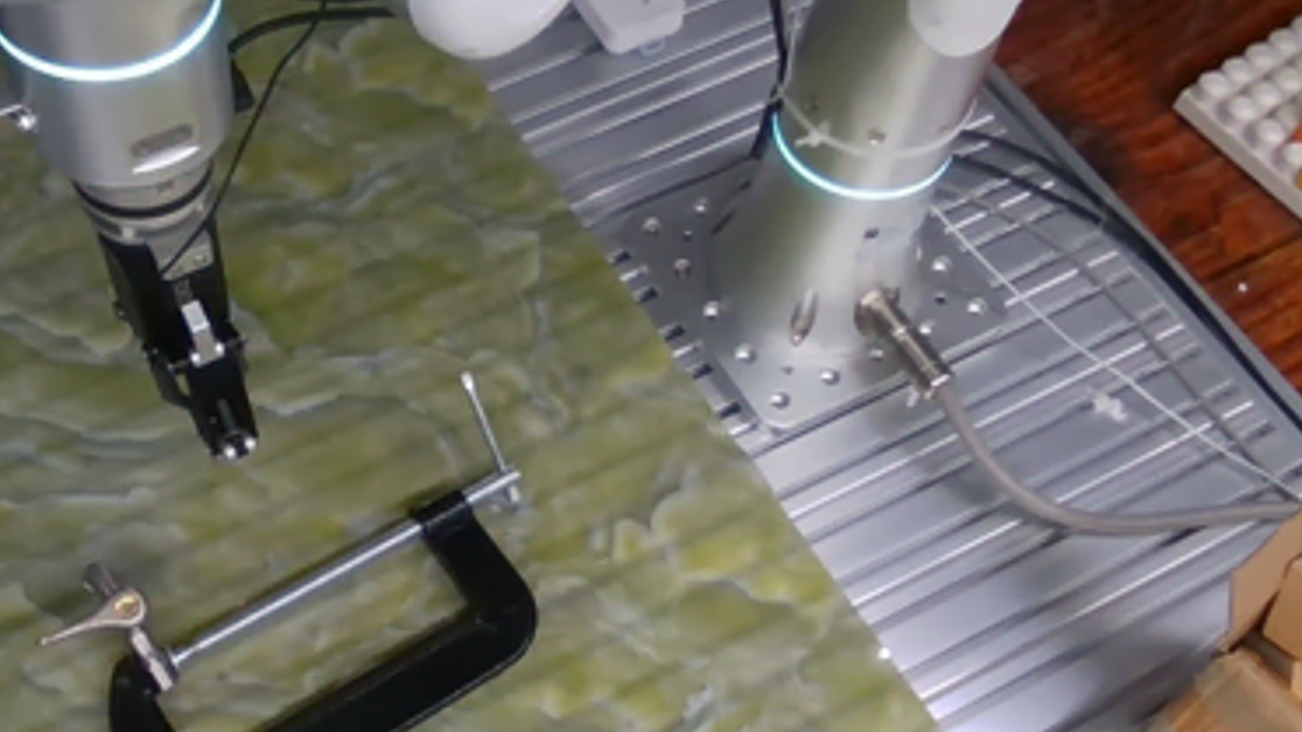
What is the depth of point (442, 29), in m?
0.64
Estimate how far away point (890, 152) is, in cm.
104.6
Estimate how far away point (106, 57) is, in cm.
66.9
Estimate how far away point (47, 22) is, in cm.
65.2
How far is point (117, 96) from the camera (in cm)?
69.0
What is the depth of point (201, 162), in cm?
74.7
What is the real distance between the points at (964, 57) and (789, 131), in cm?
13.5
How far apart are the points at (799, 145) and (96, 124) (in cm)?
54.7
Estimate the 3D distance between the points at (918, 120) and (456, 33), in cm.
48.5
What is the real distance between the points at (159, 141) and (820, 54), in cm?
48.7
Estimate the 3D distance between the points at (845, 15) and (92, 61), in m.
0.52
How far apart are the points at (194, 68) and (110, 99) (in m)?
0.04
